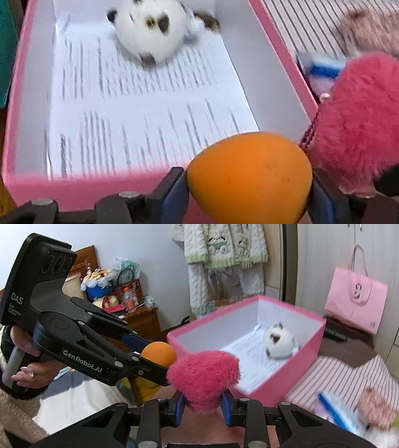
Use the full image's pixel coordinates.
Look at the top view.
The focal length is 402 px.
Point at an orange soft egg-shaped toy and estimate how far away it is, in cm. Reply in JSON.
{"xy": [248, 182], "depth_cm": 12.9}
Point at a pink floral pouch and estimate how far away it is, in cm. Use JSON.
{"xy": [387, 31], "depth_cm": 44.8}
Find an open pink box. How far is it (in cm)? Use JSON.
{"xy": [25, 53], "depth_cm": 27.8}
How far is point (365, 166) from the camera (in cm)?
15.5
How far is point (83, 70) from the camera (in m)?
0.402
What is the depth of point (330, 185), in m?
0.127
